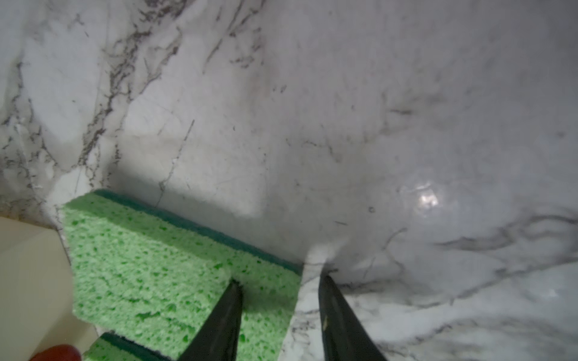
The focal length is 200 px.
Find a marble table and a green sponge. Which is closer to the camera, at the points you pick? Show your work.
Marble table: pixel (424, 199), depth ≈ 7.0 cm
Green sponge: pixel (175, 272), depth ≈ 9.2 cm
Compare the depths: 7.0 < 9.2
Answer: marble table
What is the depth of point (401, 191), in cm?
7.1
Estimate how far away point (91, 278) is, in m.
0.10
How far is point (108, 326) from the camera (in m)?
0.11
